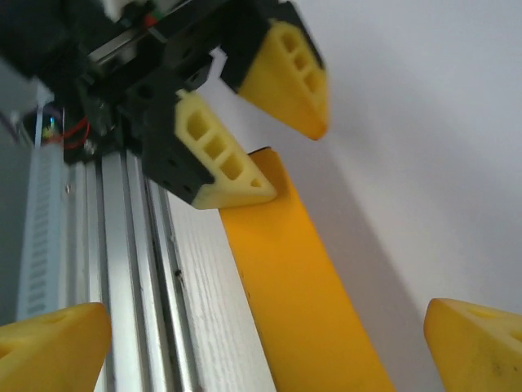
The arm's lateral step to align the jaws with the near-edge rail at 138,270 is 4.4 inches left.
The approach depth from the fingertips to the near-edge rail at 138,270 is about 6.0 inches.
